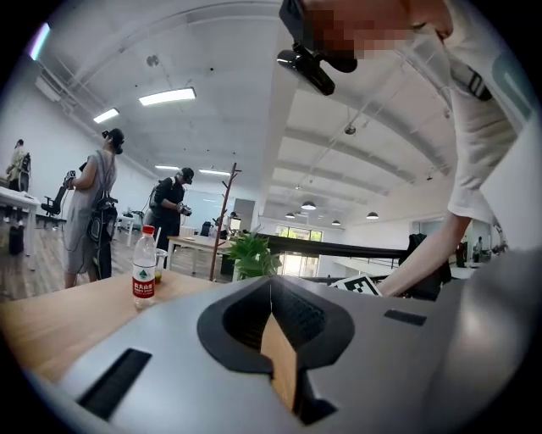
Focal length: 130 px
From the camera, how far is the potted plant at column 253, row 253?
It's about 16.3 in away.
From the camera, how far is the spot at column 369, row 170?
It's about 157.0 in away.
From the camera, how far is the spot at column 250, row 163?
It's about 201.0 in away.
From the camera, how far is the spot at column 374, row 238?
It's about 204.1 in away.
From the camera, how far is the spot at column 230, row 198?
It's about 222.8 in away.
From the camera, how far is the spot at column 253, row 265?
It's about 15.7 in away.
